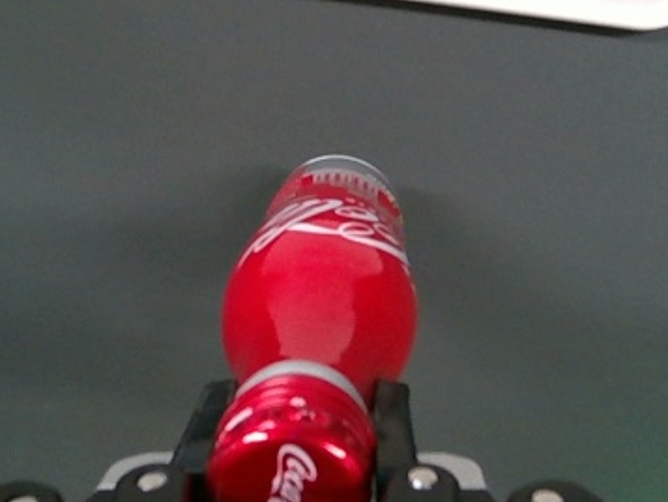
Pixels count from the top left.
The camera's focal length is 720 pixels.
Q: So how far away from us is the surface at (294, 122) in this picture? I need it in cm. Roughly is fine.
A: 34 cm
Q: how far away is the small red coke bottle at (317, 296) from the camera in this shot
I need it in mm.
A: 168 mm
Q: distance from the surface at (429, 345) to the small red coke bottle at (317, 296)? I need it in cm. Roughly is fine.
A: 22 cm
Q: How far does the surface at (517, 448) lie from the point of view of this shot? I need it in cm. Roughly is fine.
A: 40 cm
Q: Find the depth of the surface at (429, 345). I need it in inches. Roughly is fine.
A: 15 in
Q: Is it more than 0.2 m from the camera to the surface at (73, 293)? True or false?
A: true
